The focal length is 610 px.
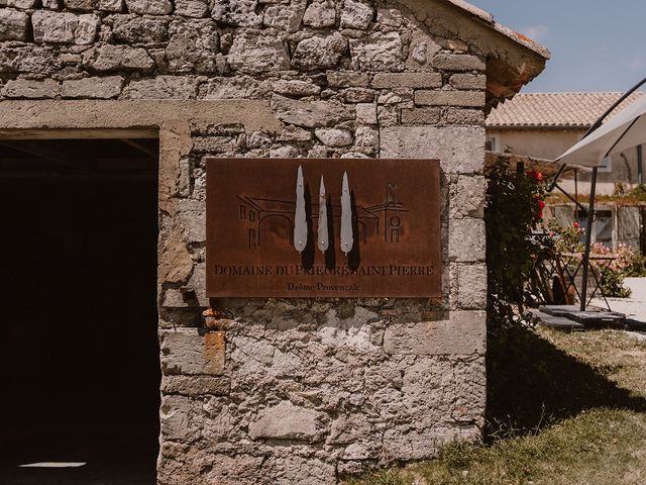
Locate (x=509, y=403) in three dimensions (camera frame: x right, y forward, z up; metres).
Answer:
(1.36, 4.49, -1.18)

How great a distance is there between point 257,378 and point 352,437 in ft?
2.23

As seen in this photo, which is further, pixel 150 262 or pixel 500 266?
pixel 150 262

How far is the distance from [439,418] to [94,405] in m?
4.18

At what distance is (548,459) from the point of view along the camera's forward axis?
3.73m

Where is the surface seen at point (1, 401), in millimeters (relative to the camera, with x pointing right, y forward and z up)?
(-3395, 6492, -1679)

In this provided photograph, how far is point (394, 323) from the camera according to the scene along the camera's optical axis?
149 inches

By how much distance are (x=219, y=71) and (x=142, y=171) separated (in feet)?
10.2

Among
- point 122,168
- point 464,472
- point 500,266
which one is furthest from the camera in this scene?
point 122,168

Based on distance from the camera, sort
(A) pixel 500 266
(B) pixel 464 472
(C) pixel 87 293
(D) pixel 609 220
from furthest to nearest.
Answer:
1. (D) pixel 609 220
2. (C) pixel 87 293
3. (A) pixel 500 266
4. (B) pixel 464 472

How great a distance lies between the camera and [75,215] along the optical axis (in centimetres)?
801

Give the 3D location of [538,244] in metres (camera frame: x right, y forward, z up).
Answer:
(1.76, 5.01, -0.01)

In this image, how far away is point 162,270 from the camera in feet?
12.4

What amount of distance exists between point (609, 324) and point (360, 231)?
5.17 meters

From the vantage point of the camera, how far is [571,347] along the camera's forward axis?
6613mm

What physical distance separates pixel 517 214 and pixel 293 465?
94.8 inches

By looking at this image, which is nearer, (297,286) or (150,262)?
(297,286)

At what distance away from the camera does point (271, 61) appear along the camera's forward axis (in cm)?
381

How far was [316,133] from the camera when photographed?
3807mm

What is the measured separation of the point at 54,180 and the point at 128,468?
13.0 feet

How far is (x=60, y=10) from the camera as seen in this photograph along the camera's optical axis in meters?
3.78

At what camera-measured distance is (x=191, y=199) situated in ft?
12.4

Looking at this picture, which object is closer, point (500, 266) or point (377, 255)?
point (377, 255)
